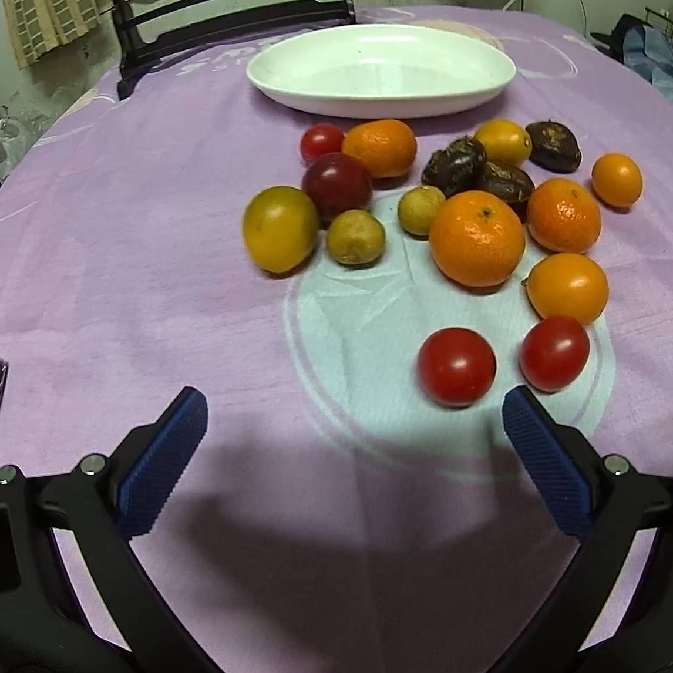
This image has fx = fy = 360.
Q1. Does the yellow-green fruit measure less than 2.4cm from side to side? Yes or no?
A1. no

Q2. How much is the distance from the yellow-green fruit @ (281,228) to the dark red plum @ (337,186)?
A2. Approximately 3.8cm.

